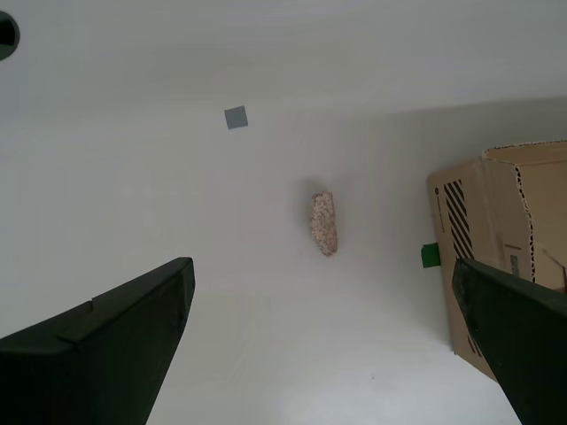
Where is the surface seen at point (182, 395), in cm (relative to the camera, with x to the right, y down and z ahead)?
(-11.5, 19.0, 36.7)

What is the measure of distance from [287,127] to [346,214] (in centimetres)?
11.6

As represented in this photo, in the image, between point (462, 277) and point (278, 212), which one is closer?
point (462, 277)

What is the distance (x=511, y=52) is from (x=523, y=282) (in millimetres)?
416

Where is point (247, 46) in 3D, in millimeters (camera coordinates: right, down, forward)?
(-48, -191, 391)

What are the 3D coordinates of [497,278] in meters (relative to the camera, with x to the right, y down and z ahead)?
(0.052, 0.016, 0.087)

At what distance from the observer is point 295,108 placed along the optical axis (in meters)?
0.386

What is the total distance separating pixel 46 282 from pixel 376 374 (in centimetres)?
36.7

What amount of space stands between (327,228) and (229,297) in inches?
5.05

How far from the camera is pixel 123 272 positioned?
37.3 centimetres

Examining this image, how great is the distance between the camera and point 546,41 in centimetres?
39.4

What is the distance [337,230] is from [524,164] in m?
0.221

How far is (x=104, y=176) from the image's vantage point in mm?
380

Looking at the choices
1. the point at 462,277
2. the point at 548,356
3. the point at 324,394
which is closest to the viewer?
the point at 548,356

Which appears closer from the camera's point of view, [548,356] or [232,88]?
[548,356]

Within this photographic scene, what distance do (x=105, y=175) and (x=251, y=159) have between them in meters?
0.160

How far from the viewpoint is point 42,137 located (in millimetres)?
382

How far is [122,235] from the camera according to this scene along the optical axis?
37.6 cm

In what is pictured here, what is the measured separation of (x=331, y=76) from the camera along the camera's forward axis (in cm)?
38.9

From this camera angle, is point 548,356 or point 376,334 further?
point 376,334

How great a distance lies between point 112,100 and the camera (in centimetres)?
38.5

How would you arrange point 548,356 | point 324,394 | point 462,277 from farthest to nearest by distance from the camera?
point 324,394, point 462,277, point 548,356

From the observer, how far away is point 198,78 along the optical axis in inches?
15.26
